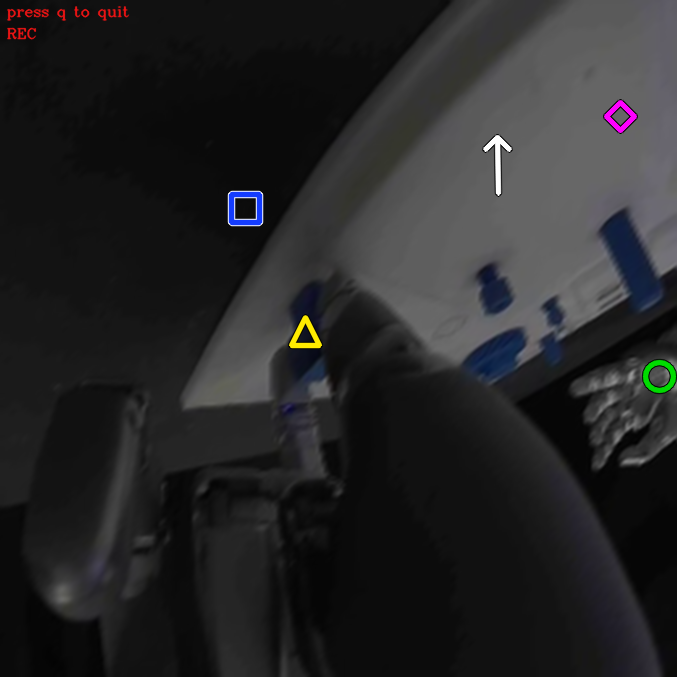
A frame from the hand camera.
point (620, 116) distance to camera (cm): 8.2
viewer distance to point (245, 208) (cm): 10.6
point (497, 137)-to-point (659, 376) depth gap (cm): 26.2
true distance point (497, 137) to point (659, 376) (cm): 46.9
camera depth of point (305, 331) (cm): 13.2
